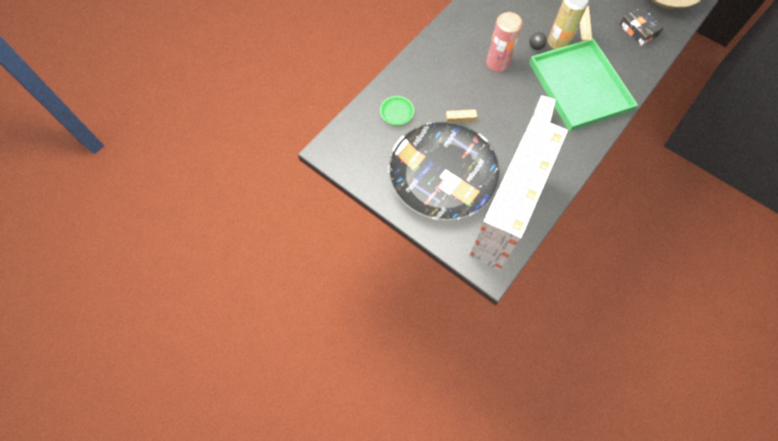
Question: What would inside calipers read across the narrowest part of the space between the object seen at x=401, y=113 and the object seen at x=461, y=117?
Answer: 7 cm.

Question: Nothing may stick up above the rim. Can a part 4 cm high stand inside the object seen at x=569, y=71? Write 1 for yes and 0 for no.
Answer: 0

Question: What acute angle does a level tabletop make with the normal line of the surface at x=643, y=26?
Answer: 89 degrees.

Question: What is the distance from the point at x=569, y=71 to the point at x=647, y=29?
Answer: 22 cm.

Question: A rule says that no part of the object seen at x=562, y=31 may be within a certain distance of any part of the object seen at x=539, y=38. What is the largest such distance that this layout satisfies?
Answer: 1 cm.

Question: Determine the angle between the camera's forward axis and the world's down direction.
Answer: 23 degrees.

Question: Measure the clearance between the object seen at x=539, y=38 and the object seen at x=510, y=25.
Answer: 6 cm.

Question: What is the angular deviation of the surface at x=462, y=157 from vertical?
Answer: 90 degrees.

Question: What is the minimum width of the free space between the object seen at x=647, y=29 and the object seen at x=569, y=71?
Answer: 10 cm.

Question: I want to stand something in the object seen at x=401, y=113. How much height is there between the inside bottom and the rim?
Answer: 1 cm.

